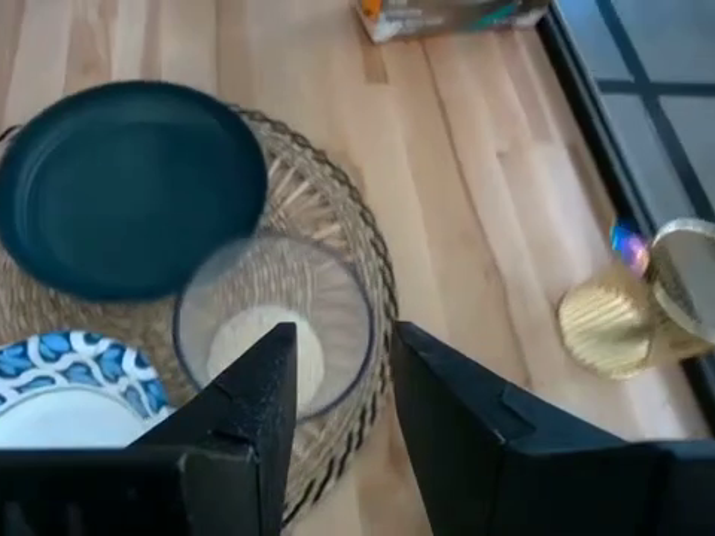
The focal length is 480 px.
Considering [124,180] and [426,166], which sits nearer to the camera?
[124,180]

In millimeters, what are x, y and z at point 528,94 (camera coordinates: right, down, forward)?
(171, -176, 508)

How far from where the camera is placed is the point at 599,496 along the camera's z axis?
48 millimetres

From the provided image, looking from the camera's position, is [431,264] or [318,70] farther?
[318,70]

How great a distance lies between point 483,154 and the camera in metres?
0.464

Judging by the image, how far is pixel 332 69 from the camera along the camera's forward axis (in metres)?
0.476

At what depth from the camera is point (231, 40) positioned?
468mm

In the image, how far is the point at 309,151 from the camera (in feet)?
1.378

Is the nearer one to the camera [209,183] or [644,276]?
[644,276]

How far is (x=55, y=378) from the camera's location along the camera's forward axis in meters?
0.289

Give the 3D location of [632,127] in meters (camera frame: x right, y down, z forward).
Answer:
(0.936, -0.482, 1.748)

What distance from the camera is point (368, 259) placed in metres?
0.389

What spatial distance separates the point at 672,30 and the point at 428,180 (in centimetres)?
216.2

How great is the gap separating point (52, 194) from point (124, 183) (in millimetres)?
53

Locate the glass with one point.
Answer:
[273,317]

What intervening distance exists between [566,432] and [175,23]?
0.522m

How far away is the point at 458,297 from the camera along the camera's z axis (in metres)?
0.396

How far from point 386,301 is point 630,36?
2.114m
